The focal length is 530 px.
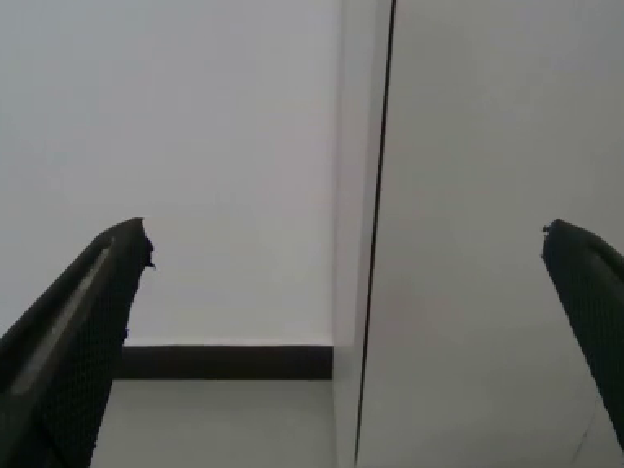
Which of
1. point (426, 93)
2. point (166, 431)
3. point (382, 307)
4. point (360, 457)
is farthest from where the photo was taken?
point (166, 431)

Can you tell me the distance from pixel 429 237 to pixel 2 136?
0.474m

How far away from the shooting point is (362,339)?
417 millimetres

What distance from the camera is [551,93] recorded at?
12.64 inches

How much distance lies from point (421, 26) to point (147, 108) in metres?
0.354

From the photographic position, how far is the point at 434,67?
1.014ft

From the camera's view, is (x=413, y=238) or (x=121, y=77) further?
(x=121, y=77)

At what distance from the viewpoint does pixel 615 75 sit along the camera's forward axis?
12.50 inches

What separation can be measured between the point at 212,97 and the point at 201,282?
0.231 meters

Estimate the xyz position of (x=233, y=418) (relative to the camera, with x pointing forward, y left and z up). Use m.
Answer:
(0.683, 0.103, -0.243)

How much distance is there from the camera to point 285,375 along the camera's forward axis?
0.722 metres

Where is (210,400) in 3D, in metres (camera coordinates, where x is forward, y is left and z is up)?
(0.702, 0.137, -0.225)

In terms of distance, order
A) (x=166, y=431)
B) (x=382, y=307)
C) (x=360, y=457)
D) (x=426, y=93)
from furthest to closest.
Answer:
1. (x=166, y=431)
2. (x=360, y=457)
3. (x=382, y=307)
4. (x=426, y=93)

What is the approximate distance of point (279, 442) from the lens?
2.168 ft

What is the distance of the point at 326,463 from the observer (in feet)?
2.114

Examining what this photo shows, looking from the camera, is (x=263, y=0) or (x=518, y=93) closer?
(x=518, y=93)

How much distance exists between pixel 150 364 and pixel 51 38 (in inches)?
16.21

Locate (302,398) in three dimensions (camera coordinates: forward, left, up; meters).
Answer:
(0.706, 0.014, -0.223)

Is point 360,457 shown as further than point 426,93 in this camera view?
Yes

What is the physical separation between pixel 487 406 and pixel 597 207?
208 mm

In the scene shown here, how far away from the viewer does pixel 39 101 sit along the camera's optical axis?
554 millimetres

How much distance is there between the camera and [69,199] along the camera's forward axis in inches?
23.79

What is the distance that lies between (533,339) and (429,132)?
0.210 meters
